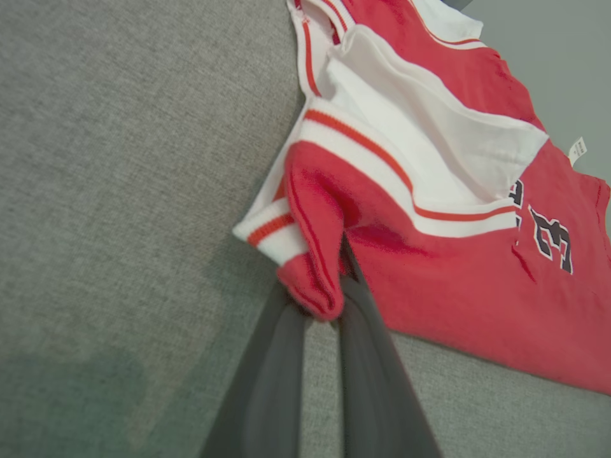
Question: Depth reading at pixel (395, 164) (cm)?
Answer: approximately 10.0 centimetres

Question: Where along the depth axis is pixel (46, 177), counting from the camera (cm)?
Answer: approximately 8.6 centimetres

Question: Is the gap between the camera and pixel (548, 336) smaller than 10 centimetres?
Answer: nope

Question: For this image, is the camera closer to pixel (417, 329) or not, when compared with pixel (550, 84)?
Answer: yep

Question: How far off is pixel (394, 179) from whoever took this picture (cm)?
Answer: approximately 9.9 centimetres

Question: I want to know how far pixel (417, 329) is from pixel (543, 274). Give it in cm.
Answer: approximately 13.5 centimetres

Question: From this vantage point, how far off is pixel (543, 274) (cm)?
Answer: approximately 21.1 centimetres

